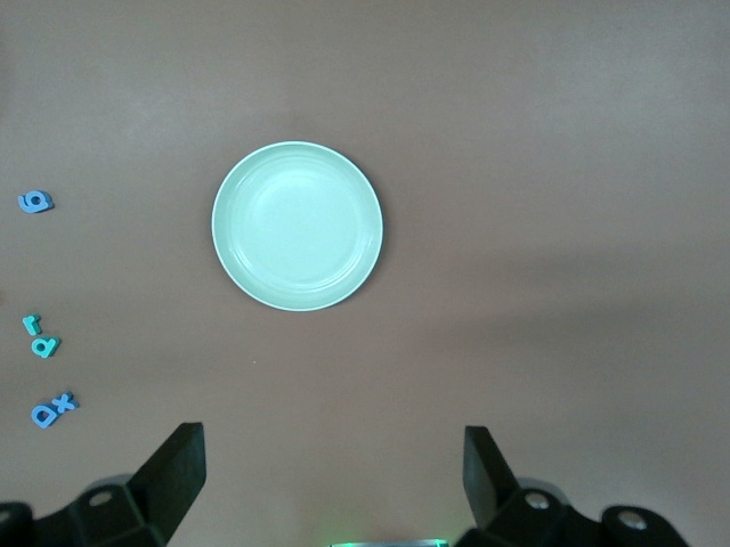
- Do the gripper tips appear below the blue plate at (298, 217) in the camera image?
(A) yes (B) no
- A
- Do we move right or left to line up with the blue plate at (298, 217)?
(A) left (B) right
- A
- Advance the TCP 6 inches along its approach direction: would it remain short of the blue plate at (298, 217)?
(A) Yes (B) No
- A
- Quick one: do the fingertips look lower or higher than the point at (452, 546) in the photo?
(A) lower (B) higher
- B
